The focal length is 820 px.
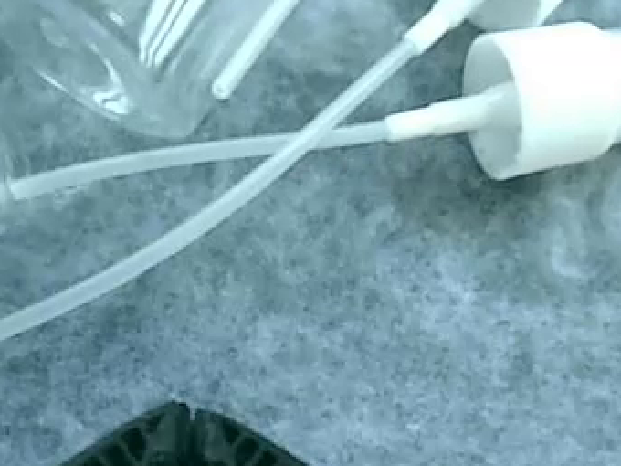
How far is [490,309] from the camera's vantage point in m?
0.141

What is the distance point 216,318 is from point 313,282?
0.69 inches

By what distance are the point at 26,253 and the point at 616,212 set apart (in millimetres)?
101

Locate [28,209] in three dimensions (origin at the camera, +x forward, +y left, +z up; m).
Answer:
(0.139, 0.049, 0.004)

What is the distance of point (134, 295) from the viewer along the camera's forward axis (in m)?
0.137

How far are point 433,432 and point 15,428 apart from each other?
69mm

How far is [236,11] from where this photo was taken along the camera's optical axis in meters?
0.148

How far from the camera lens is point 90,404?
0.436 feet

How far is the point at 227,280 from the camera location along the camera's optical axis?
0.455 ft

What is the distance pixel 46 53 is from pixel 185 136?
0.029 m

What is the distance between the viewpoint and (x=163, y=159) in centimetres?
14.2

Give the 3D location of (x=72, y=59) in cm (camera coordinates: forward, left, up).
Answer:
(14.4, 4.2, 3.1)

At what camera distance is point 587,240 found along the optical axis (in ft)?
0.476

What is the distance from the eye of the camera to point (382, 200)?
0.144 meters

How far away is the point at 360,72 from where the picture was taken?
0.485 ft

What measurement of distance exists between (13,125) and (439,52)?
0.076 metres

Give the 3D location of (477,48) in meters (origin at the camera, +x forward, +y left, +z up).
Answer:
(0.140, -0.027, 0.030)

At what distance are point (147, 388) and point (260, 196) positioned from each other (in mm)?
38
